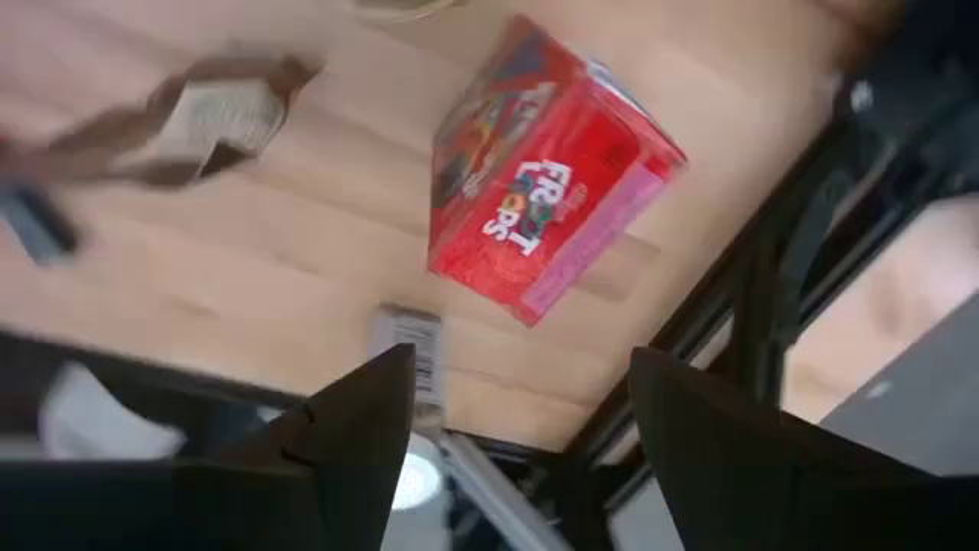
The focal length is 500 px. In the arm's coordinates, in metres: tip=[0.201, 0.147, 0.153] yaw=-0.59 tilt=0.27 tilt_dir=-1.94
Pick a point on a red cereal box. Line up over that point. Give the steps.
Red cereal box: at (545, 169)
Where the gripper would land: (512, 250)
Gap right in the picture ≈ 0.008 m
Gap up in the picture ≈ 0.024 m
Picture right, in the arm's axes = (cos(yaw), sin(yaw)) = (cos(-0.59), sin(-0.59)) = (0.831, -0.556)
Picture up, in the arm's axes = (-sin(yaw), cos(yaw)) = (0.556, 0.831)
Move = gap right × picture right + gap up × picture up = 0.008 × (0.831, -0.556) + 0.024 × (0.556, 0.831) = (0.020, 0.015) m
Target = tip + move = (0.201, 0.147) + (0.020, 0.015) = (0.221, 0.162) m
Length of the move = √(0.020² + 0.015²) = 0.025 m
Already lined up (within 0.02 m)? 0.025 ≥ 0.02, so no
